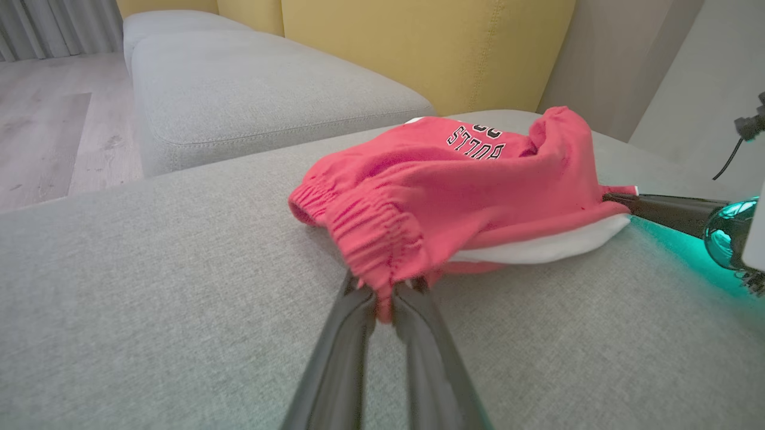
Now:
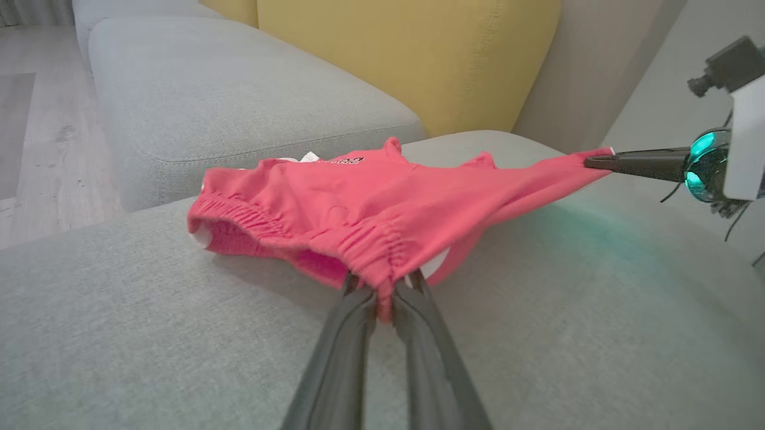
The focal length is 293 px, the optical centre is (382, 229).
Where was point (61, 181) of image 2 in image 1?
[106, 182]
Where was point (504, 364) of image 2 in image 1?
[469, 303]
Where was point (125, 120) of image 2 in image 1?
[148, 113]
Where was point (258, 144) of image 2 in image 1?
[264, 127]
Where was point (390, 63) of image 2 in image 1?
[403, 53]
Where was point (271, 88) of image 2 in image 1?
[282, 79]
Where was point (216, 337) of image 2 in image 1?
[170, 265]
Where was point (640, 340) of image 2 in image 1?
[648, 293]
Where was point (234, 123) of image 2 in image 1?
[243, 109]
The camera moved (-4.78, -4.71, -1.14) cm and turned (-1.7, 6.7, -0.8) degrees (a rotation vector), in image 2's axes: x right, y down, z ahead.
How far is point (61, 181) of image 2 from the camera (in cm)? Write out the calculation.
Match in image 1: (106, 182)
Lens distortion: too large to triangulate
Estimated depth ~ 77.6 cm
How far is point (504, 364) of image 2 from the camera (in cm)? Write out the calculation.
Match in image 1: (469, 303)
Lens distortion: small
With the camera's turn undone = (469, 303) rotated by (1.7, -6.7, 0.8) degrees = (431, 293)
Parallax in x = 431 - 504 = -73 px
Pixels from centre = 431 - 382 = 49 px
Depth = (focal length * move right - pixels from centre * move ahead) / parallax = (293 * (-4.78) - 49 * (-1.14)) / (-73) = (-1400.54 - (-55.86)) / (-73) = -1344.68 / (-73) = 18.4 cm
